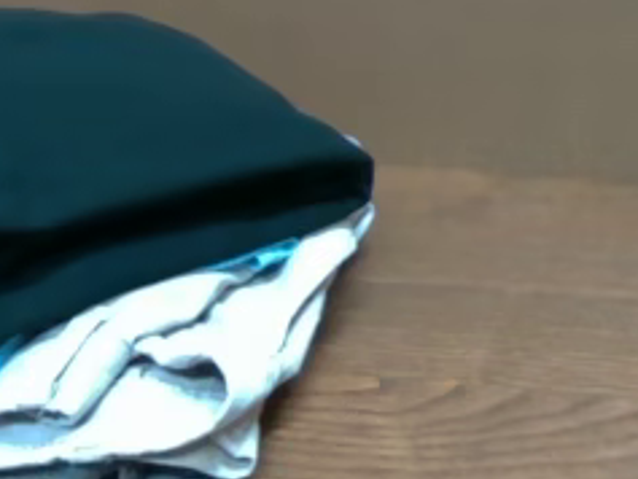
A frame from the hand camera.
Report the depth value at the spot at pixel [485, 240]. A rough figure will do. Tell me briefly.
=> Estimated at 519 mm.
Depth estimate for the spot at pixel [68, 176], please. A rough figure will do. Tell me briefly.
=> Approximately 349 mm.
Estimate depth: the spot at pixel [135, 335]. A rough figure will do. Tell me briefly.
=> Estimated at 340 mm.
